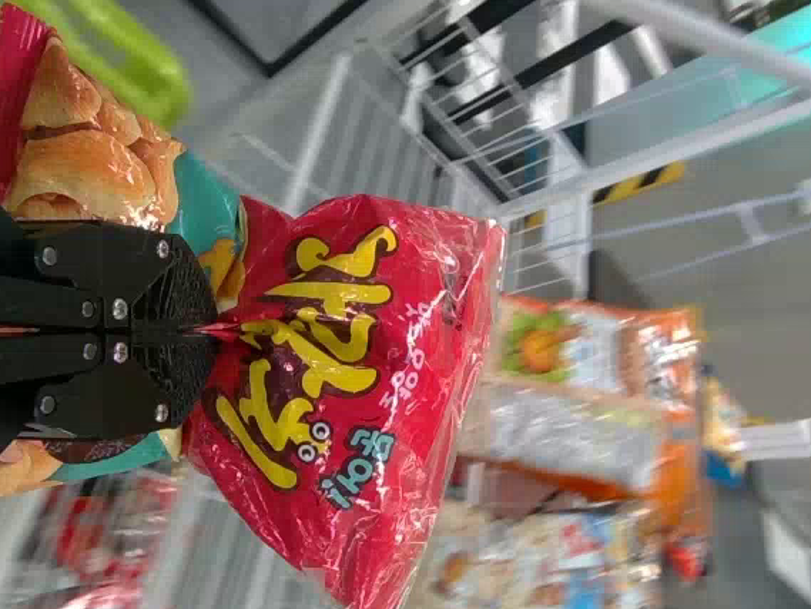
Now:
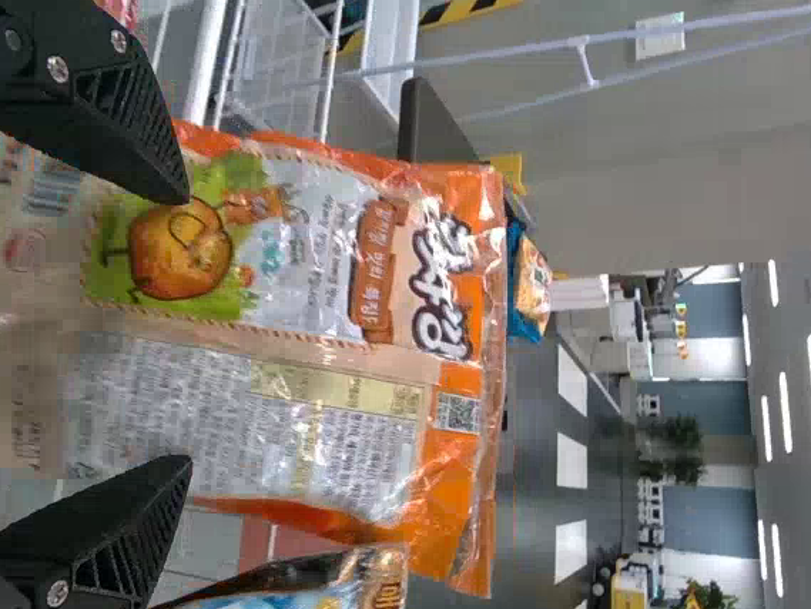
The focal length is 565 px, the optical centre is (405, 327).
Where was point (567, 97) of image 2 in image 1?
[734, 254]
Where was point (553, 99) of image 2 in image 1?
[723, 255]
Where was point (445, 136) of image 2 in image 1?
[624, 294]
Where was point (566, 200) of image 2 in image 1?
[749, 345]
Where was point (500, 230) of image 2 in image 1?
[692, 342]
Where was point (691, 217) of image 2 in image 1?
out of view
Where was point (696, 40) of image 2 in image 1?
out of view
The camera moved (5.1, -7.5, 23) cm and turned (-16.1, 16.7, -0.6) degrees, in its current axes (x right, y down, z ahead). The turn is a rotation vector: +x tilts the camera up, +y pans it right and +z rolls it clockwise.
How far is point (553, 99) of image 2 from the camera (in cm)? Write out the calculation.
Match in image 1: (723, 255)
Lens distortion: small
Without the rotation = (723, 255) rotated by (16.1, -16.7, 0.6) degrees = (548, 103)
Parallax in x = 548 − 553 = -5 px, too small to triangulate
Depth by eye ≈ 149.4 cm
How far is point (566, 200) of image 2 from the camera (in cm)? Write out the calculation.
Match in image 1: (749, 345)
Lens distortion: small
Without the rotation = (749, 345) rotated by (16.1, -16.7, 0.6) degrees = (559, 192)
Parallax in y = 192 − 200 = -8 px, too small to triangulate
Depth by eye ≈ 165.7 cm
